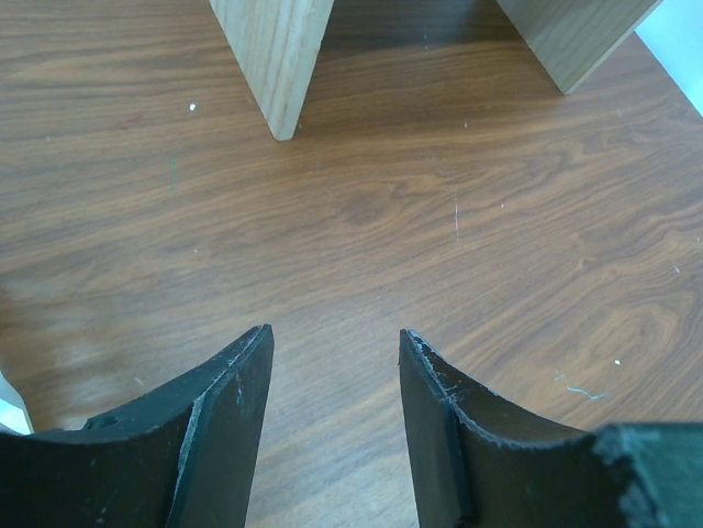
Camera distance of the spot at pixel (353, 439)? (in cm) Around 28.0 cm
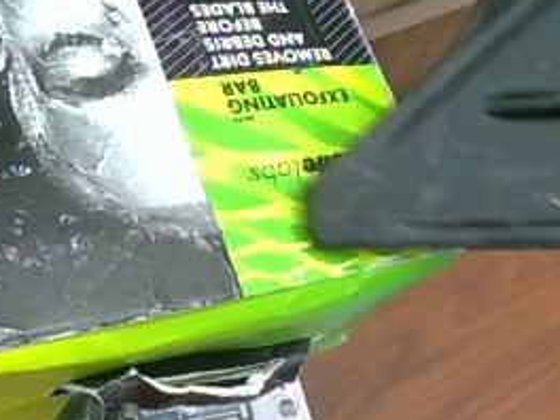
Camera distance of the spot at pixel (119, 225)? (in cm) Around 13.5 cm
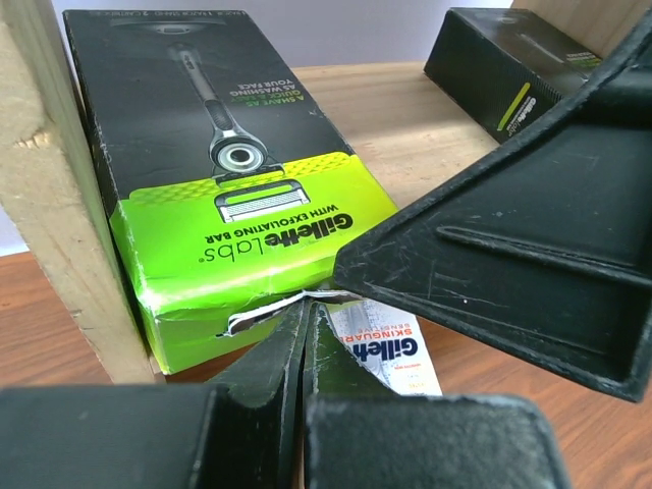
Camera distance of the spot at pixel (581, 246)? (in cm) Around 9.2 cm
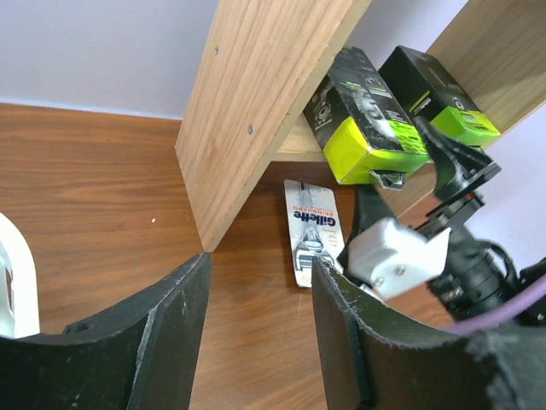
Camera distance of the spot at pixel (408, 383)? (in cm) Around 5.0 cm
